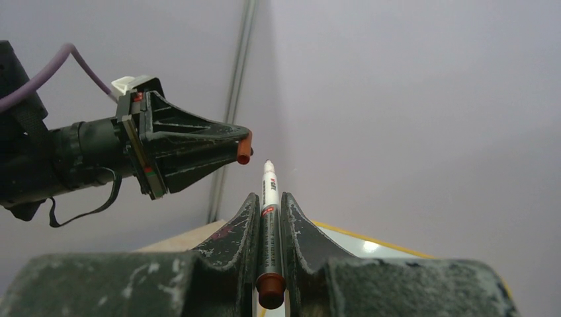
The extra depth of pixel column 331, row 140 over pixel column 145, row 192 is 551 millimeters.
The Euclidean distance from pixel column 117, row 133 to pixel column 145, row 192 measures 57 millimeters.
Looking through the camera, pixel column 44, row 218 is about 570 millimeters away.
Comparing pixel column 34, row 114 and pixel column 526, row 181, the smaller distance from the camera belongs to pixel column 34, row 114.
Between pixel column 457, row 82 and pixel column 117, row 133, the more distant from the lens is pixel column 457, row 82.
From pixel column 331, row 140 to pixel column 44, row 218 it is 681 millimeters.
